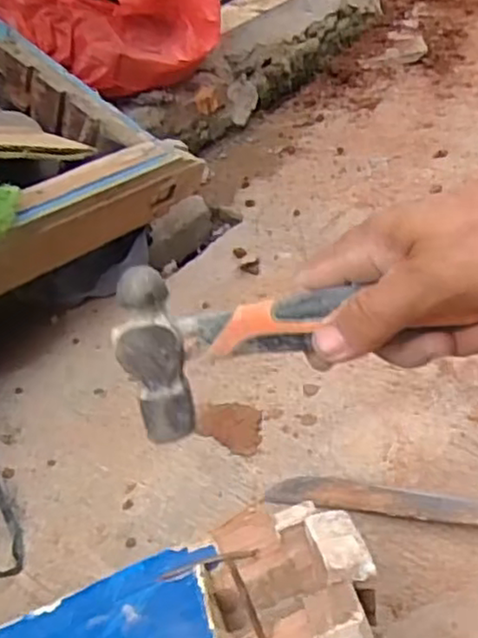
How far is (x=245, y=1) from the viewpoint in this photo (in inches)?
60.69

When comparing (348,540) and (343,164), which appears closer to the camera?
(348,540)

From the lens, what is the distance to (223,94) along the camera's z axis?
137.0 cm

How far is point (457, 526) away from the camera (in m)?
0.669

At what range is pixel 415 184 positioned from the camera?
4.035 ft

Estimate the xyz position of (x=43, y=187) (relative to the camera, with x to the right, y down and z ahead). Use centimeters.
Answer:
(-23.8, -16.2, 86.0)

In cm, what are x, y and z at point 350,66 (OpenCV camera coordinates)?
(27.6, -62.7, 166.8)

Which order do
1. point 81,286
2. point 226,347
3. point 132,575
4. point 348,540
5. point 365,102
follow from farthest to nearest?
point 365,102, point 81,286, point 132,575, point 348,540, point 226,347

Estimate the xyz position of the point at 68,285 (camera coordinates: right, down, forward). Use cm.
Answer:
(-24.4, -5.0, 101.6)

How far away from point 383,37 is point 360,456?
1.390m

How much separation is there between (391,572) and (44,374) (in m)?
0.512

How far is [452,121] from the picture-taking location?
1.405 metres

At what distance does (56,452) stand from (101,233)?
317 mm

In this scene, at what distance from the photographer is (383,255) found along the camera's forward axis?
0.315 metres

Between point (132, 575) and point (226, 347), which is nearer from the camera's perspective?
point (226, 347)

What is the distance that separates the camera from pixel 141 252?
106.0 cm

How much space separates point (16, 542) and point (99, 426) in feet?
0.535

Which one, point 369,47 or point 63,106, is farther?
point 369,47

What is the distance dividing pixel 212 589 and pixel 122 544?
0.312 meters

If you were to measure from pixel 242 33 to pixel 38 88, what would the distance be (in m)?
0.559

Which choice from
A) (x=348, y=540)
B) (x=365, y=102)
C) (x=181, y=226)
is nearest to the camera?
(x=348, y=540)

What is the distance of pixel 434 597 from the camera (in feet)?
2.045

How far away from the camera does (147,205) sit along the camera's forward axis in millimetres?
1001
